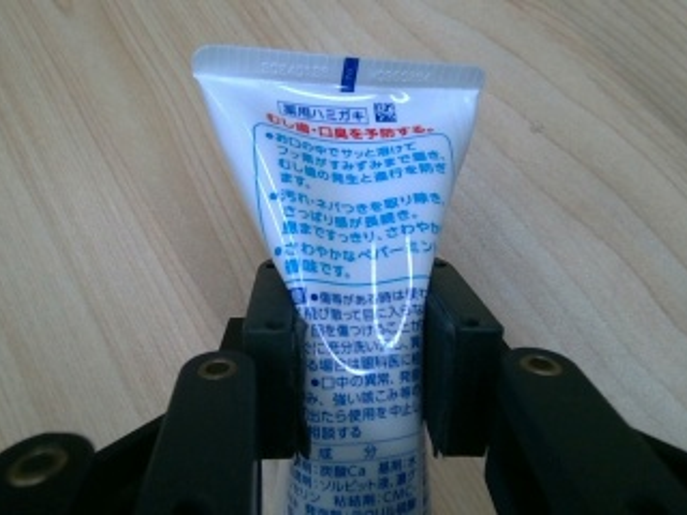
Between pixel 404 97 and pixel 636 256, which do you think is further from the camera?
pixel 636 256

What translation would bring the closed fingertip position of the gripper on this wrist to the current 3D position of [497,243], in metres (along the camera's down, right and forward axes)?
(-0.011, 0.045, 0.032)

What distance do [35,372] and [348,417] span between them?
0.11 metres

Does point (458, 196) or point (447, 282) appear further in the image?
point (458, 196)

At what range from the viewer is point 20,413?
0.13 metres

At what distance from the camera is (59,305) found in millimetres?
142

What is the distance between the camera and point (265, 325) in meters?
0.07

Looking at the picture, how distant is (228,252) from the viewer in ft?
0.48

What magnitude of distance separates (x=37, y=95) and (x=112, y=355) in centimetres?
9.9

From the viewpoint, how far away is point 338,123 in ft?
0.27

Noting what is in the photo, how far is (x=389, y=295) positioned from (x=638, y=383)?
0.10 metres

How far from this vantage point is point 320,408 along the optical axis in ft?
0.27

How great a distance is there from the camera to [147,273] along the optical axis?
144 millimetres

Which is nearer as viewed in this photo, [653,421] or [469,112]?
[469,112]

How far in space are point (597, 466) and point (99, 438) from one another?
0.13 meters

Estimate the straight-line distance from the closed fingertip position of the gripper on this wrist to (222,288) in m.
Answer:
0.05

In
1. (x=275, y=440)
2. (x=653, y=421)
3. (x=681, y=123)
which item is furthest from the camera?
(x=681, y=123)

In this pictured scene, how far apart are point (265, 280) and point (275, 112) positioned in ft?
0.10

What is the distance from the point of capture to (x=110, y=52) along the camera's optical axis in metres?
0.16

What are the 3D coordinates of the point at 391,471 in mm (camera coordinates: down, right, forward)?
(38, 8, 83)

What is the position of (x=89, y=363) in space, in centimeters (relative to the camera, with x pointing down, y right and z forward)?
(3.3, -7.8, 13.8)

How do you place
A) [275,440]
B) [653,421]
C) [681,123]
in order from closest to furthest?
[275,440], [653,421], [681,123]

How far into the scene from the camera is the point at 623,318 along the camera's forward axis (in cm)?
13.9

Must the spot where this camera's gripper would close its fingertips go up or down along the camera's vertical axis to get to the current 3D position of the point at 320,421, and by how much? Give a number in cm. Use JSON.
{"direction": "down", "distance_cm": 2.2}

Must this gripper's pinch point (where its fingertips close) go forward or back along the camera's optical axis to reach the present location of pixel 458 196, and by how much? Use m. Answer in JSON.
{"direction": "forward", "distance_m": 0.036}

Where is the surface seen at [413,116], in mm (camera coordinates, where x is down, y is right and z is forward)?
(-26, 13, 86)

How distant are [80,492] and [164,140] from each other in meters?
0.13
